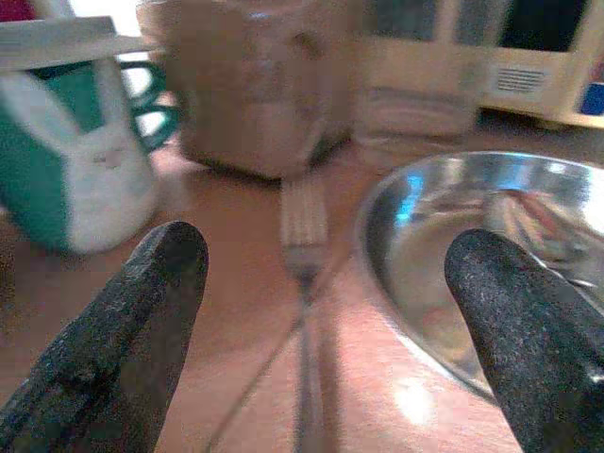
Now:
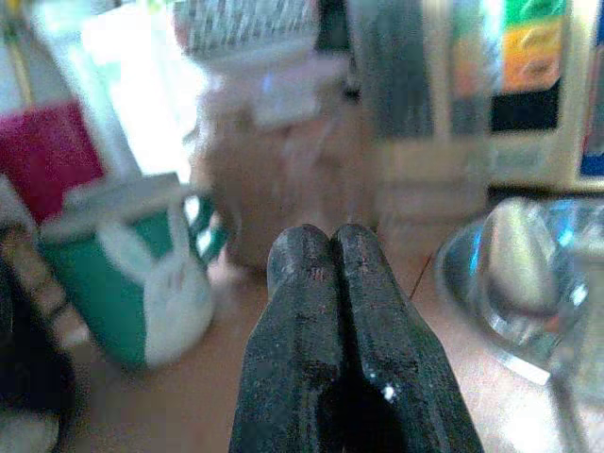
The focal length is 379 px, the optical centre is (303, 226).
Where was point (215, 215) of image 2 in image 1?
[168, 92]
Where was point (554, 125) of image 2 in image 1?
[568, 41]
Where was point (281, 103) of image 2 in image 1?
out of view
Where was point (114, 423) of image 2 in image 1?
[33, 305]
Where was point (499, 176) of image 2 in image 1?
[495, 97]
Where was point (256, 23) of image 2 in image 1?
out of view
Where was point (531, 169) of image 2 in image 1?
[531, 93]
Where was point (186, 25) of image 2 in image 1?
out of view
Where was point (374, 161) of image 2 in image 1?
[359, 54]
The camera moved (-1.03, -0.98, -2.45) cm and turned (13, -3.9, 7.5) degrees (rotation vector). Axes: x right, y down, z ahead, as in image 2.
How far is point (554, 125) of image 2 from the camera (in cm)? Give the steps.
Match in image 1: (568, 41)
Lens distortion: small
Without the rotation = (568, 41) rotated by (-13, 3.9, -7.5) degrees = (562, 100)
Shift in y = 100 - 125 = -25 px
Pixels from centre = 100 - 226 = -126 px
Depth = (focal length * move down - pixels from centre * move ahead) / shift = (379 * (-0.98) - (-126) * (-2.45)) / (-25) = (-371.42 - 308.7) / (-25) = -680.12 / (-25) = 27.2 cm
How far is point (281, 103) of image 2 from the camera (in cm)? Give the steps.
Match in image 1: out of view, so can't triangulate
Estimated depth ~ 22.4 cm
